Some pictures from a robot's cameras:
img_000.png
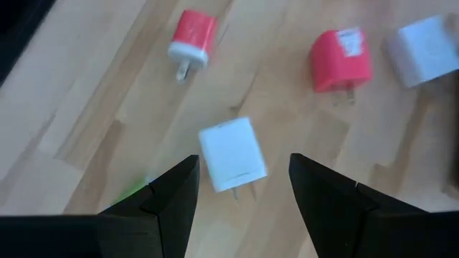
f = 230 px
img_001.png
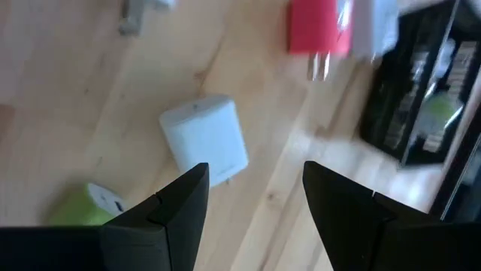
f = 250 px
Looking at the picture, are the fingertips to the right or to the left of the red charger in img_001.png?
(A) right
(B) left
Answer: (B) left
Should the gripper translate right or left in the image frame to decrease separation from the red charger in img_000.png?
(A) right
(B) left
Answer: (A) right
